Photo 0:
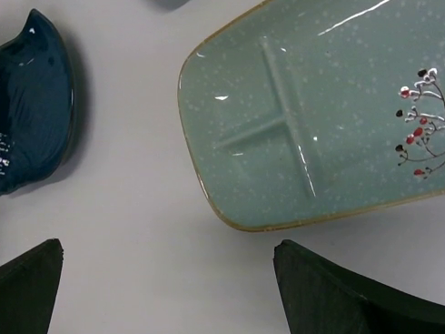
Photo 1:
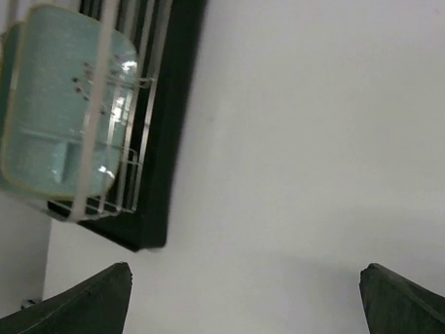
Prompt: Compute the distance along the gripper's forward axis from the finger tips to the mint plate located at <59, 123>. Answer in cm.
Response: 30.6 cm

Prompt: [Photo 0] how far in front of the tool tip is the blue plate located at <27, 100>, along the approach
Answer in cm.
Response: 24.9 cm

